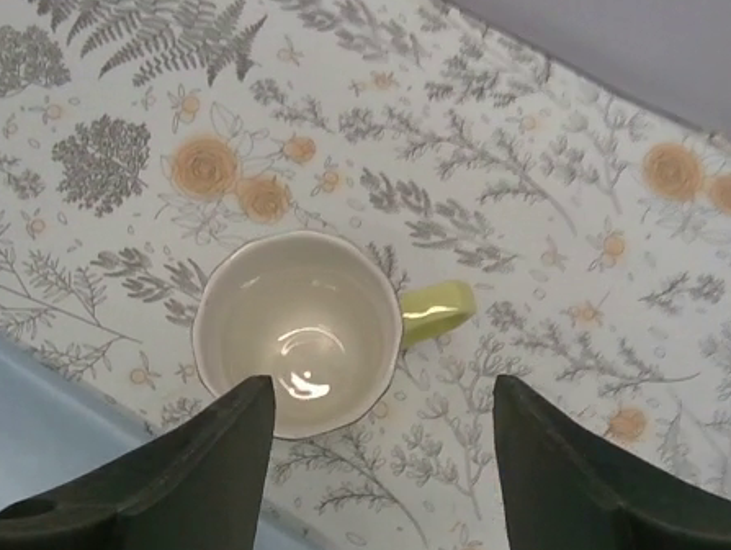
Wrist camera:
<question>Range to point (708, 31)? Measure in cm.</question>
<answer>36.2 cm</answer>
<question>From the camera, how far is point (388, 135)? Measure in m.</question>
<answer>0.401 m</answer>
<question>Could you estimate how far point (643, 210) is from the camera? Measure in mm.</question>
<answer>396 mm</answer>
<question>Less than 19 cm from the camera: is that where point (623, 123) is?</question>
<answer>no</answer>
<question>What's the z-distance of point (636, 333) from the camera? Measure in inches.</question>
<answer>14.7 in</answer>
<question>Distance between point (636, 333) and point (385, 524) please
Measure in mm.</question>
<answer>184 mm</answer>
